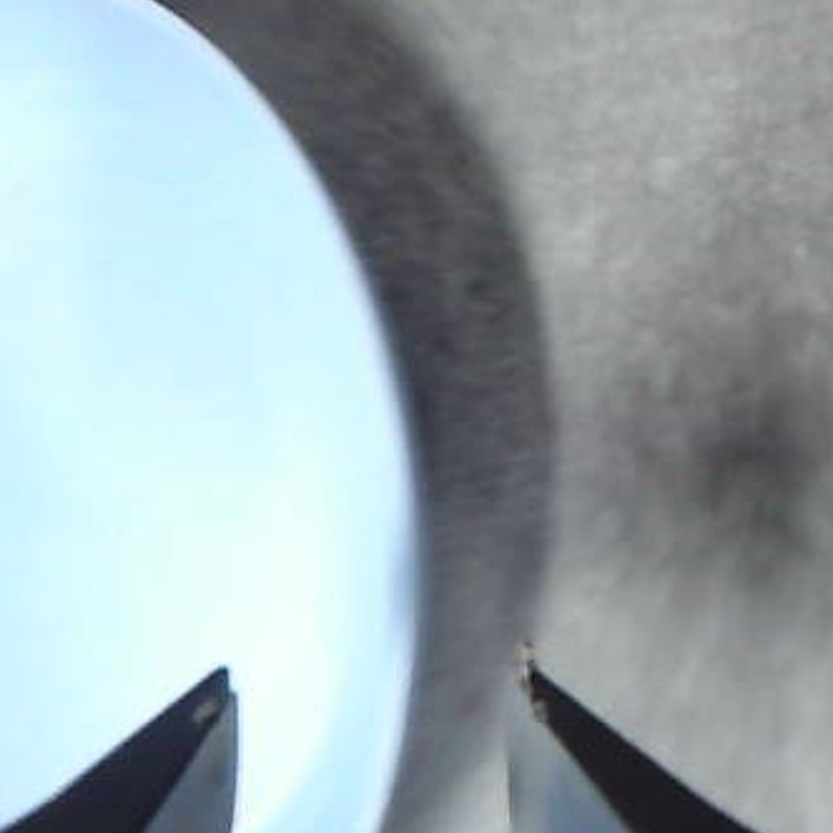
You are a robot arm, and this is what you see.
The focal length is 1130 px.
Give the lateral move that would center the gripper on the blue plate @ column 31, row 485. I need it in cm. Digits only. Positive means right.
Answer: -7.0
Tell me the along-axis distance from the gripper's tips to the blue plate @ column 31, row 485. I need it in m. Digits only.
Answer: 0.108
